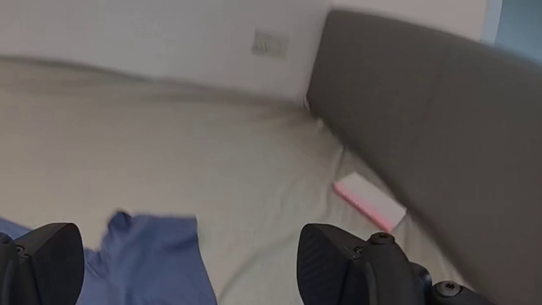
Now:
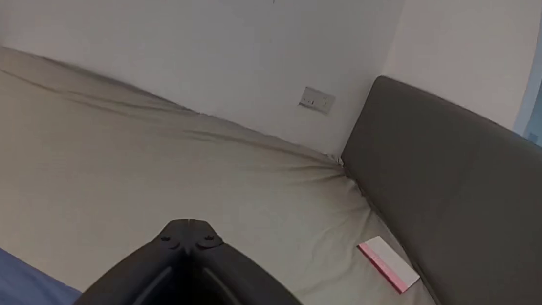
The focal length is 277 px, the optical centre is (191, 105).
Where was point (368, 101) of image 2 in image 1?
[324, 35]
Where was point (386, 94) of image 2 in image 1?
[341, 25]
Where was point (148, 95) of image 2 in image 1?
[97, 70]
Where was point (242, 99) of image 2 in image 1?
[192, 56]
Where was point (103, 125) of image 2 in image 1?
[48, 108]
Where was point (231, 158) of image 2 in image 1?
[186, 116]
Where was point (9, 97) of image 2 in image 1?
out of view
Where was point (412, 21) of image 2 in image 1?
out of view
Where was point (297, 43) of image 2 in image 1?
out of view
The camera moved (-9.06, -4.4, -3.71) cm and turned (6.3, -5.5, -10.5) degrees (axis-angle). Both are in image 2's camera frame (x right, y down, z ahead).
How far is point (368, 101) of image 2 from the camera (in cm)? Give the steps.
Same point in image 1: (324, 35)
Lens distortion: too large to triangulate
Depth ~ 120.2 cm
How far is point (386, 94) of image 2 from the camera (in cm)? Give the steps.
Same point in image 1: (341, 25)
Lens distortion: too large to triangulate
Depth ~ 107.5 cm
